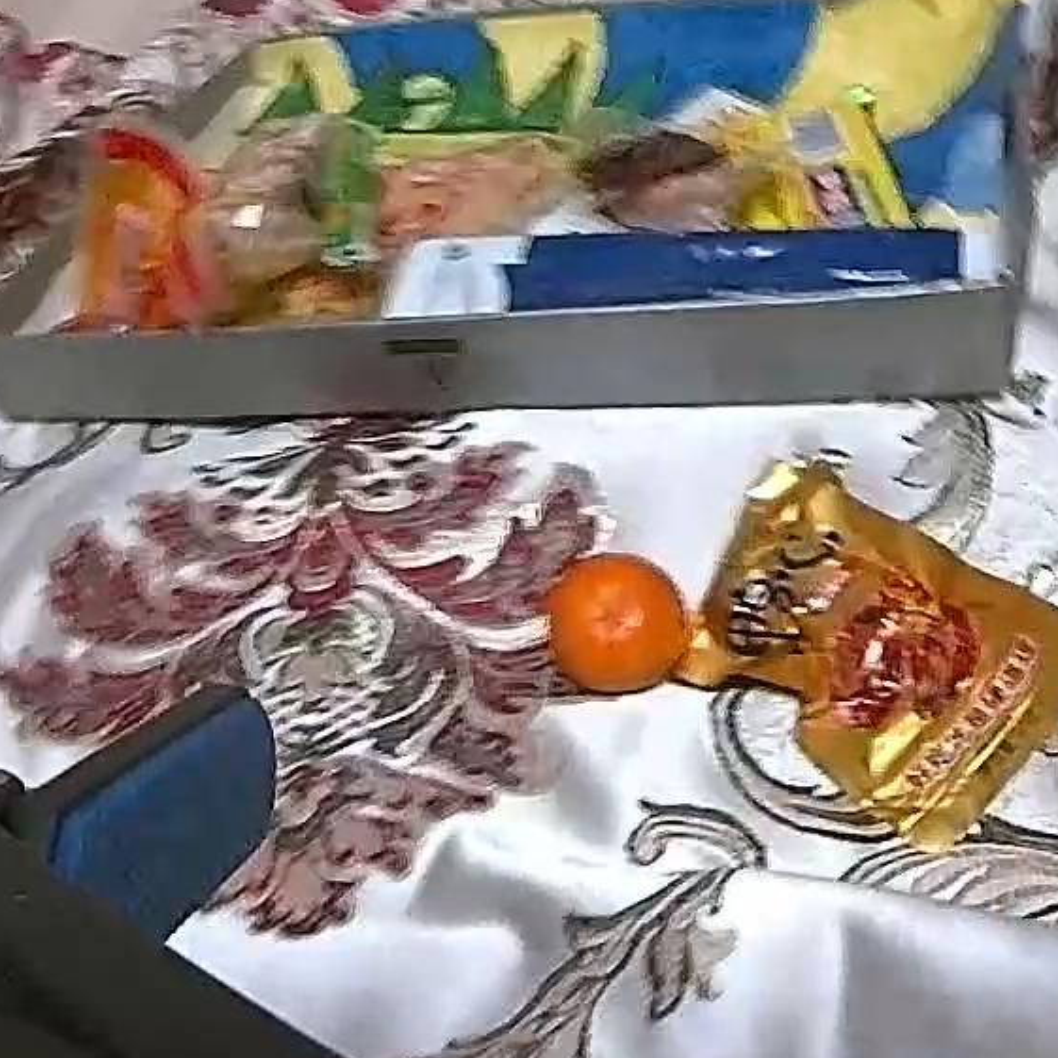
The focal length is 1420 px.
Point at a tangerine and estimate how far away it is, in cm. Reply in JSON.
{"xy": [613, 619], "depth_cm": 31.8}
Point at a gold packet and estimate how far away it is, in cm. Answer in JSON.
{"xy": [926, 677], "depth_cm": 29.8}
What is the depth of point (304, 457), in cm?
37.0
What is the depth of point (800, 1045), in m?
0.211
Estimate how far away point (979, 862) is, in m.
0.265
